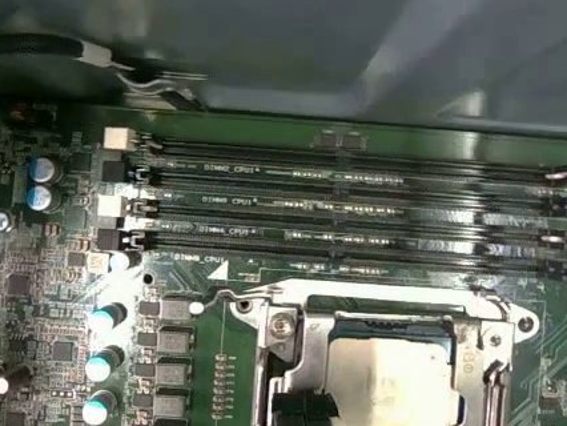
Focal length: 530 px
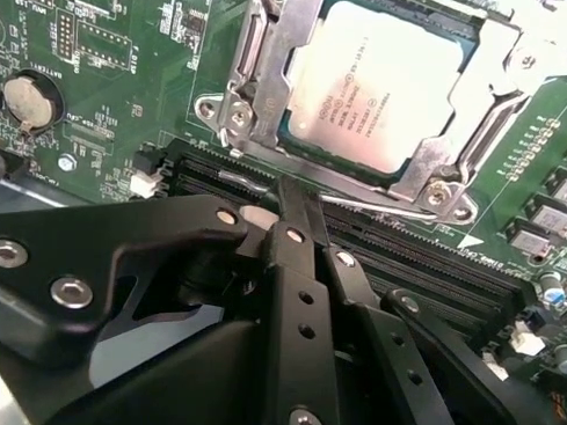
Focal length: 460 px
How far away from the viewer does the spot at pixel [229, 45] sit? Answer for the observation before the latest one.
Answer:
12.6 cm from the camera.
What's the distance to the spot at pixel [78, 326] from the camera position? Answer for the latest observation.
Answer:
It's roughly 6.4 cm from the lens.
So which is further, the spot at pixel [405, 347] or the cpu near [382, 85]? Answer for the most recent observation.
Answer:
I'd go with the cpu near [382, 85].
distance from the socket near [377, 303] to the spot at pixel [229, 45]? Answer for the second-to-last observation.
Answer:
roughly 9.7 cm
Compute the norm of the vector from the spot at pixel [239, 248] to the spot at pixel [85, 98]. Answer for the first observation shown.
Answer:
Estimated: 7.1 cm.
